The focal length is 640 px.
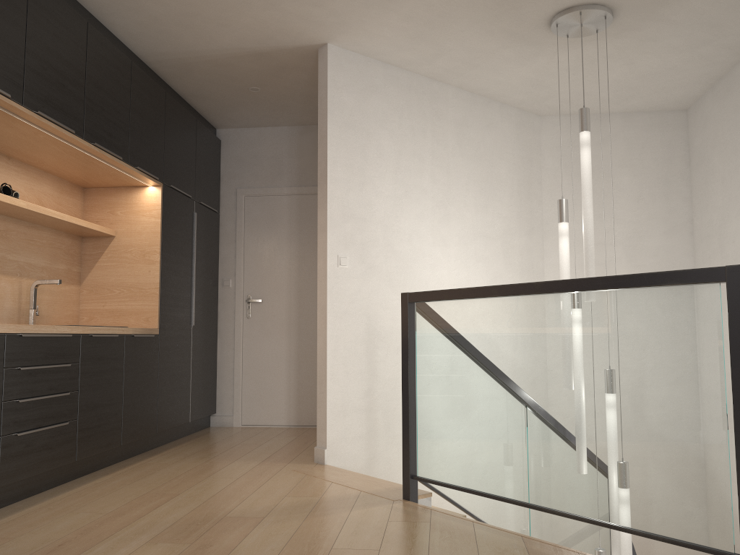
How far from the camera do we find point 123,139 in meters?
4.06

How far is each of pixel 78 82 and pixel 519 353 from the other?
2795mm

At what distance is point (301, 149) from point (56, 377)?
3.17 meters

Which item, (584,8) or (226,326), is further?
(226,326)

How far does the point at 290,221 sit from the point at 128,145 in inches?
73.5

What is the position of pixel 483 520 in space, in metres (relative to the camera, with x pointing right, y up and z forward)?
(0.60, -1.29, 3.39)

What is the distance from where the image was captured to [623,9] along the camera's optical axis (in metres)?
3.77

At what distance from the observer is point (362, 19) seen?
3.88 meters

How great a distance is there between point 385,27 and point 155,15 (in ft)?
4.56

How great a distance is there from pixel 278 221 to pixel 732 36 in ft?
12.2

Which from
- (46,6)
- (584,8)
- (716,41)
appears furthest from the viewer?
(716,41)

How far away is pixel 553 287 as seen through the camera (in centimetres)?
250

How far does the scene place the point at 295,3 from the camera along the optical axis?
3.70 m

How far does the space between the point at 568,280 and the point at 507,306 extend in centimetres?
33

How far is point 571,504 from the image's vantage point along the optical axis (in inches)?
95.0

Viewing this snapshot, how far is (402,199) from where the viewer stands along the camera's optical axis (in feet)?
14.8

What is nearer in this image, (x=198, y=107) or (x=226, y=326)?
(x=198, y=107)

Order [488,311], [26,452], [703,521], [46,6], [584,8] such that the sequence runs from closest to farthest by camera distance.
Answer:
[703,521] < [488,311] < [26,452] < [46,6] < [584,8]

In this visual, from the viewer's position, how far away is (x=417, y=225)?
4.58 meters

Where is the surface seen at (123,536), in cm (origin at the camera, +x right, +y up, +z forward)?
(-98, -103, 254)

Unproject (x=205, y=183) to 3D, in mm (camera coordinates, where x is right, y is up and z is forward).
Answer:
(-1408, 808, 5488)

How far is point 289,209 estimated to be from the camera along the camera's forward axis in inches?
227
